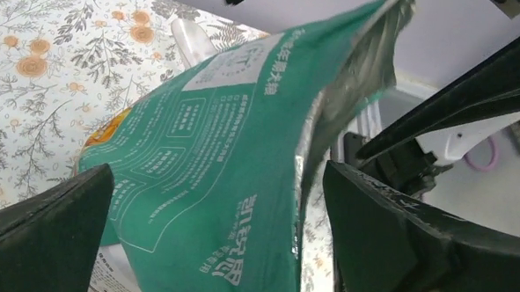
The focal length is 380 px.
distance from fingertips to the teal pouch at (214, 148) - 7.5 centimetres
